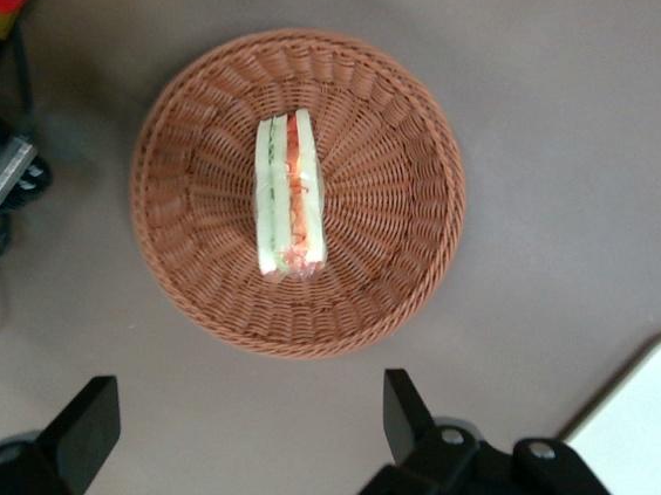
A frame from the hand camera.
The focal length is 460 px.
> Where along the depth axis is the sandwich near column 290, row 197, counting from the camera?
~355 mm.
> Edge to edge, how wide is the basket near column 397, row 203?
~294 mm.
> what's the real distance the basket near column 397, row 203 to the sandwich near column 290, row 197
~128 mm.
